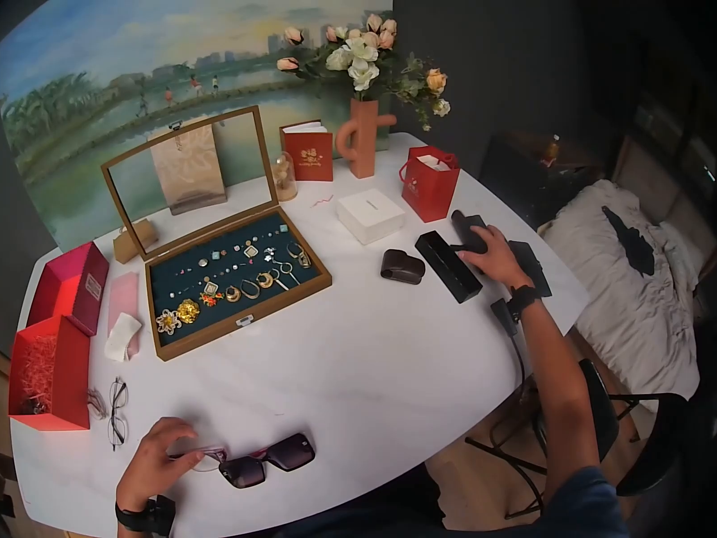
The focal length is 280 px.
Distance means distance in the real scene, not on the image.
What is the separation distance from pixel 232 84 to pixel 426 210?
1.866 ft

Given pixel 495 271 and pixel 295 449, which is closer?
pixel 295 449

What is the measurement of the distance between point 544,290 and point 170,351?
752mm

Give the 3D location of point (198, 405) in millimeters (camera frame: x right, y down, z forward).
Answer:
(-249, 220, 346)

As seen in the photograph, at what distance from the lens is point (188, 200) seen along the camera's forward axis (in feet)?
2.011

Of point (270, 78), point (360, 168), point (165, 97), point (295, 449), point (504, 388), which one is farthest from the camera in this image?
point (360, 168)

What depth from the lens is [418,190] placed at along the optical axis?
1.985 feet

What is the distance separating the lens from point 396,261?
508mm

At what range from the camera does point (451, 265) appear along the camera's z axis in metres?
0.529

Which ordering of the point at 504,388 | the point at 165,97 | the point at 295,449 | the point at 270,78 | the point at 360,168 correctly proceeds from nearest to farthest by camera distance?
the point at 295,449 < the point at 504,388 < the point at 165,97 < the point at 270,78 < the point at 360,168

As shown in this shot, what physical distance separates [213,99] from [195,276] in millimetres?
439

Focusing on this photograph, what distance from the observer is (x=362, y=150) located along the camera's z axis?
68.1 centimetres

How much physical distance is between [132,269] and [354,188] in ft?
1.972

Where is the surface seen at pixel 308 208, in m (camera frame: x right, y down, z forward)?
(-0.118, -0.146, 0.648)

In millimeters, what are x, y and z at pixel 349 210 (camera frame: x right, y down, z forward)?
(-18, -123, 572)

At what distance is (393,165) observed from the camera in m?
0.792

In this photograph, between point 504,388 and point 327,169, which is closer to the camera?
point 504,388

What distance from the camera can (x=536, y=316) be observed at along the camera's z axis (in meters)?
0.373

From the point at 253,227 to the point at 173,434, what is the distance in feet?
1.466

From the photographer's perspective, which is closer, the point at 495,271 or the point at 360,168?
the point at 495,271

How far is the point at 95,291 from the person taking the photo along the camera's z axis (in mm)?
409

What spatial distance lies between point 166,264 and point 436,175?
0.613m

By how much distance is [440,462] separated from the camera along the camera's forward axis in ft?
2.807
